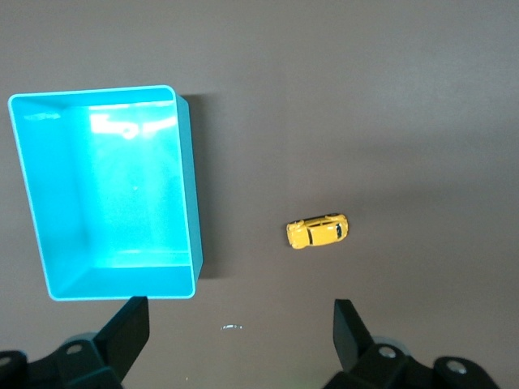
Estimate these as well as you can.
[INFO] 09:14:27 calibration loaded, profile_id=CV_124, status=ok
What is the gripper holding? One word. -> Nothing
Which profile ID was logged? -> The logged profile ID is CV_124.
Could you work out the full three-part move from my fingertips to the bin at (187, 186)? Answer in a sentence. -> Along the gripper's own axes, the bin at (187, 186) is offset from the fingertips by 104 millimeters left, 51 millimeters up and 324 millimeters forward.
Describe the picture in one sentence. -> An empty bright blue bin and a small yellow toy car sit on a plain grey surface, with two black gripper fingers at the bottom edge.
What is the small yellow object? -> It is a toy car.
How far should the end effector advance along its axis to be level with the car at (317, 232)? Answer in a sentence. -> For the fingertips to be even with the car at (317, 232), the arm must advance 366 millimeters.
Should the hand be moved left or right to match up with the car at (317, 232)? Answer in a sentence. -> In the photo, the car at (317, 232) is found to the right of the gripper.
